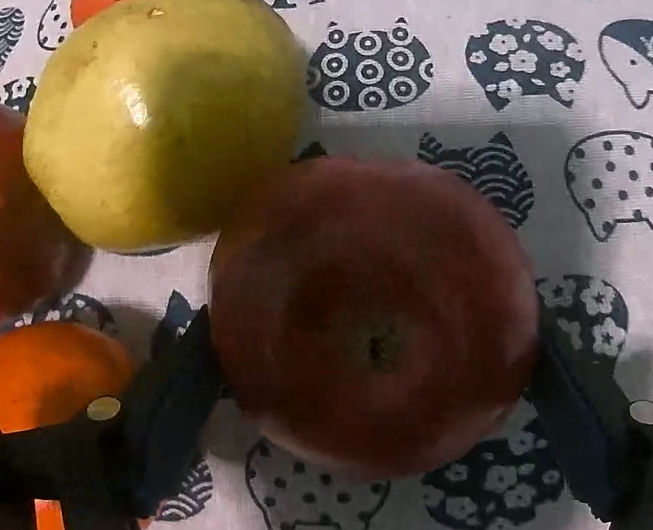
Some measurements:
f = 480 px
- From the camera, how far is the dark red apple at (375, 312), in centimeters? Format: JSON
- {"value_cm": 7.5}
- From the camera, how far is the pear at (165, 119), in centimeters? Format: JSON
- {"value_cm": 9.3}
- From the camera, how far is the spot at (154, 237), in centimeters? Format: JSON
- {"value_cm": 11.2}
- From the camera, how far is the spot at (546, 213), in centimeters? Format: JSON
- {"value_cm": 13.1}
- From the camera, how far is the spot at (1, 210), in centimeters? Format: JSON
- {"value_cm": 10.6}
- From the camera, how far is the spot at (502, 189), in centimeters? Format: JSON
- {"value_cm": 13.5}
